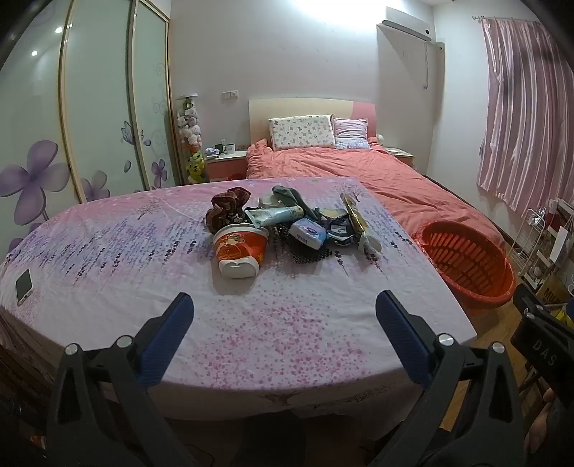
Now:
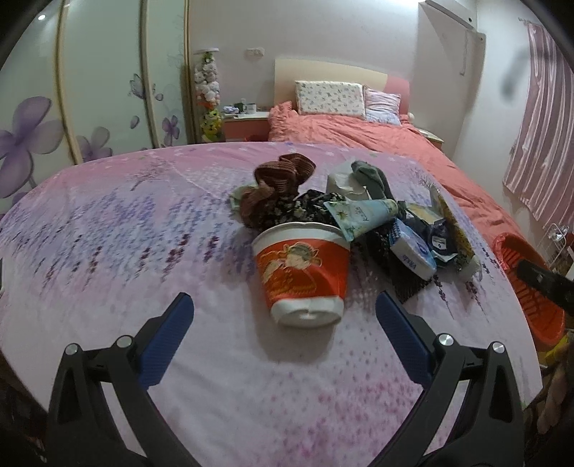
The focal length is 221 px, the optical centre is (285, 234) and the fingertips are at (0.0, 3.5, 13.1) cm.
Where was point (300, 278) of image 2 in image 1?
[233, 249]
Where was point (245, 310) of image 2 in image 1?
[208, 273]
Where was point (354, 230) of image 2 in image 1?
[261, 222]
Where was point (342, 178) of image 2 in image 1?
[267, 198]
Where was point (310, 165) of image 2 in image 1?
[246, 193]
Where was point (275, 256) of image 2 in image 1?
[222, 241]
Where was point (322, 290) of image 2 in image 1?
[244, 254]
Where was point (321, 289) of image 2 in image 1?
[244, 254]
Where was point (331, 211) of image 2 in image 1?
[248, 215]
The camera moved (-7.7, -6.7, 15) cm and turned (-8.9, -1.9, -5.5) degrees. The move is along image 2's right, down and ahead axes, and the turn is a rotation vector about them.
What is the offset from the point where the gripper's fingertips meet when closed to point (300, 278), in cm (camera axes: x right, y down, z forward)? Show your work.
In image 1: (233, 249)
Lens distortion: small
Without the rotation = (233, 249) rotated by (8.9, 1.9, 5.5) degrees = (241, 210)
Shift in y = 210 − 278 = -68 px
Pixels from centre = 210 − 234 = -24 px
Depth = (focal length × move down − pixels from centre × move ahead) / shift = (221 × (-6.7) − (-24) × 15) / (-68) = (-1480.7 − (-360)) / (-68) = -1120.7 / (-68) = 16.5 cm
Right of the camera = (x − centre x) × depth / focal length = (300 − 285) × 16.5 / 221 = 1.1 cm
Down from the camera = (y − centre y) × depth / focal length = (278 − 234) × 16.5 / 221 = 3.3 cm
Offset = (right, down, depth) − fingertips = (1.1, 3.3, 16.5) − (0.0, 3.5, 13.1) = (1.1, -0.2, 3.4) cm
If I closed now, would that point be between the fingertips? no
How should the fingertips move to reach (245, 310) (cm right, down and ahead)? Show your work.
In image 1: (208, 273)
Lens distortion: small
Without the rotation = (208, 273) rotated by (8.9, 1.9, 5.5) degrees = (215, 231)
Shift in y = 231 − 310 = -79 px
Pixels from centre = 231 − 234 = -3 px
Depth = (focal length × move down − pixels from centre × move ahead) / shift = (221 × (-6.7) − (-3) × 15) / (-79) = (-1480.7 − (-45)) / (-79) = -1435.7 / (-79) = 18.2 cm
Right of the camera ≈ -3.5 cm
Down from the camera ≈ 6.6 cm
Offset = (right, down, depth) − fingertips = (-3.5, 6.6, 18.2) − (0.0, 3.5, 13.1) = (-3.5, 3.1, 5.1) cm
If I closed now, would that point be between the fingertips? no
